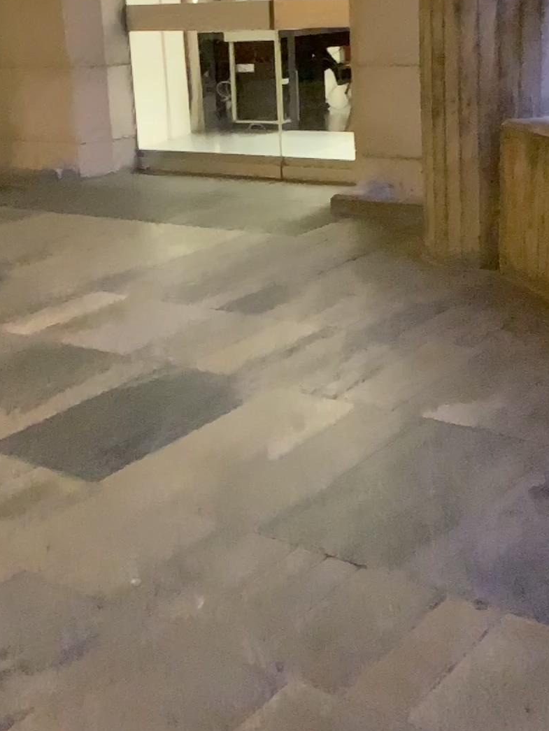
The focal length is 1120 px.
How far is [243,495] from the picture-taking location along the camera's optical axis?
83.7 inches

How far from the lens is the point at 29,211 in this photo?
15.9 feet

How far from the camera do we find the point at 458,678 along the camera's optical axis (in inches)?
61.3

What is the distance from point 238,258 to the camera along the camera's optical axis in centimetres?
388

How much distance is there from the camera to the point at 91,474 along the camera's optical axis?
2.25m

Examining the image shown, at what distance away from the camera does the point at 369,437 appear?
7.74ft

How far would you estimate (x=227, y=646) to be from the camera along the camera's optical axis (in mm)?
1656

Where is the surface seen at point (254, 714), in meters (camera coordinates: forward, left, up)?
(1.51, 0.03, -0.45)

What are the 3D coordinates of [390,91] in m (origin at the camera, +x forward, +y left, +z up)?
(4.55, -0.48, 1.13)

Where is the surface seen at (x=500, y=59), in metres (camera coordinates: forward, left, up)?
(3.33, -0.69, 0.93)

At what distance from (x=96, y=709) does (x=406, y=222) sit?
121 inches

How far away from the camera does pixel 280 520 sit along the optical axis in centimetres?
202

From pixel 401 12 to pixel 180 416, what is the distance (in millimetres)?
2509

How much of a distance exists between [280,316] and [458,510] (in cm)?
128

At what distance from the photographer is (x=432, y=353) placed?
284 cm
